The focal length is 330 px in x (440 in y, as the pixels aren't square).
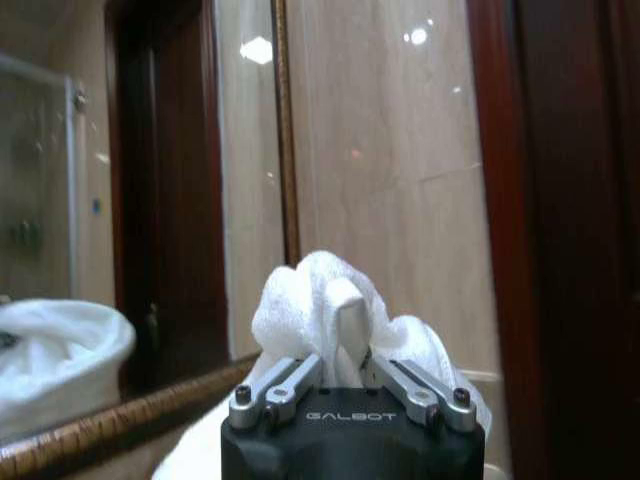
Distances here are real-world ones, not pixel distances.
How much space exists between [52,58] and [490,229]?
243.7cm

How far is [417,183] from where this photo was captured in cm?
67.0

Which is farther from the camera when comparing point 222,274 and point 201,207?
point 201,207

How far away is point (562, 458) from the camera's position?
54.8 cm

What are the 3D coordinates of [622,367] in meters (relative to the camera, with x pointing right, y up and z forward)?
(0.511, -0.157, 0.543)

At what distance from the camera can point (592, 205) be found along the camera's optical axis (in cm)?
57.0

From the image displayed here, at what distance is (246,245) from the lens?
0.97 meters

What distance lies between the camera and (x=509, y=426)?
0.54 metres

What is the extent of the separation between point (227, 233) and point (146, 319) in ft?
2.13

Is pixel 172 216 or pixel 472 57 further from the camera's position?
pixel 172 216

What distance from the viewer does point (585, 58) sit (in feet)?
1.90

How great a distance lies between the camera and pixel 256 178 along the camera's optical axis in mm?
956

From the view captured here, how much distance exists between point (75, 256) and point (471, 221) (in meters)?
1.95

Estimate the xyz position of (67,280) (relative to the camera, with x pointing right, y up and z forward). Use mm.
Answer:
(-1353, -145, 1719)

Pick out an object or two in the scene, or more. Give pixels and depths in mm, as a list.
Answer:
- towel (320,309): 186 mm

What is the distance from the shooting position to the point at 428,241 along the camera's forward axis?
2.135 ft

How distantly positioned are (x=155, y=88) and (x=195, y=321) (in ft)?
2.63

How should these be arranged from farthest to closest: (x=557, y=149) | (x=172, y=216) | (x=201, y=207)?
(x=172, y=216)
(x=201, y=207)
(x=557, y=149)
